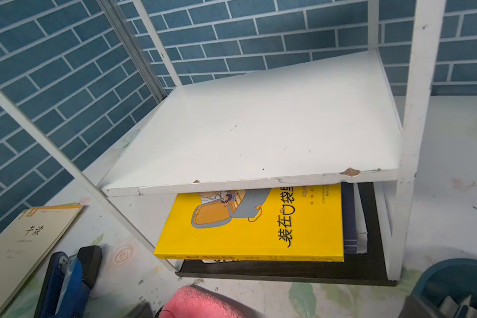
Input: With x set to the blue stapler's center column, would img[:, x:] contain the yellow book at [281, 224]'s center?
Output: yes
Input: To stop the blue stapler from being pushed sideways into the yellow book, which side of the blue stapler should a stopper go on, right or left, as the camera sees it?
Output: right
